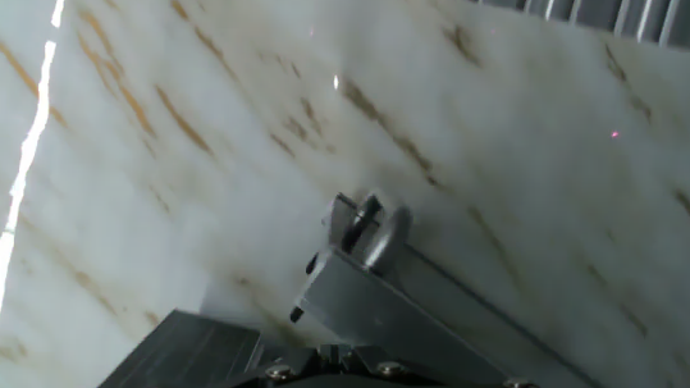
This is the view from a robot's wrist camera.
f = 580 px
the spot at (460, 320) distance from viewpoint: 0.514 m
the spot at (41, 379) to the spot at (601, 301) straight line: 0.502 m
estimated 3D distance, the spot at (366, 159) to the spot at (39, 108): 0.282 m
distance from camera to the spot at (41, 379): 0.519 m
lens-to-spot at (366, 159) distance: 0.498 m
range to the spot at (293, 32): 0.487 m
